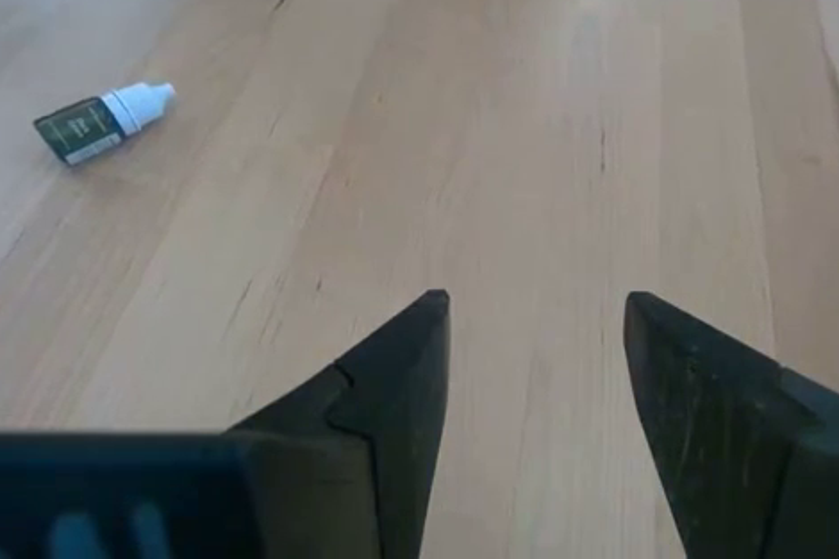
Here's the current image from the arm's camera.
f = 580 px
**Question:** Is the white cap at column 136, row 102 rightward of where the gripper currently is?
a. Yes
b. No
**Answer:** b

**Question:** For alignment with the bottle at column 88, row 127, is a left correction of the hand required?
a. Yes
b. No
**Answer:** a

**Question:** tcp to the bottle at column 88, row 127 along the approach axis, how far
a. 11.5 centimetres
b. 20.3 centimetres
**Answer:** a

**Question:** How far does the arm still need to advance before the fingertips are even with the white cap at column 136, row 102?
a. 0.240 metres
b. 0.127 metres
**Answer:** b

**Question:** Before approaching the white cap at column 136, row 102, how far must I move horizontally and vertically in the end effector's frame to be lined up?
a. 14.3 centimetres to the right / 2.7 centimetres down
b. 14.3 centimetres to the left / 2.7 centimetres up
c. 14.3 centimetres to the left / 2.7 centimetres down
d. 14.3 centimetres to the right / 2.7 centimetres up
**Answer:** b

